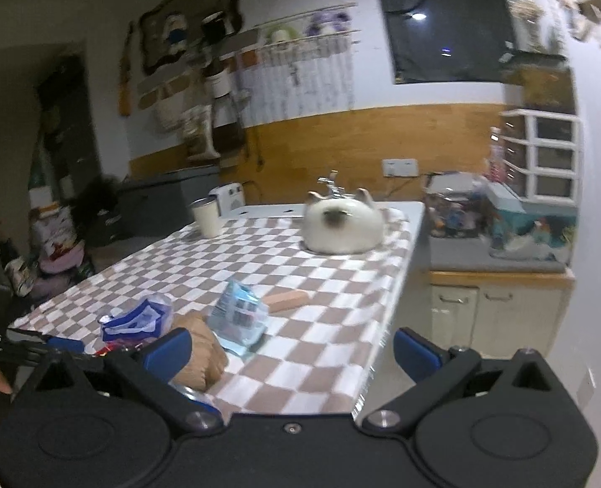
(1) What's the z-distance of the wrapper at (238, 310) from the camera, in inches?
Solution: 14.8 inches.
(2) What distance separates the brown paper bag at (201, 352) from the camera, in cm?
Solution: 30.1 centimetres.
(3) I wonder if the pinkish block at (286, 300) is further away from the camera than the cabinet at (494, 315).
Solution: No.
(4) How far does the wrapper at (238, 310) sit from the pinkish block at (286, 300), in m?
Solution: 0.091 metres.
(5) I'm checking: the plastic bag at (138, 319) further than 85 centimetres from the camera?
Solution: No.
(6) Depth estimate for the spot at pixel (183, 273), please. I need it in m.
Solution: 0.641 metres.
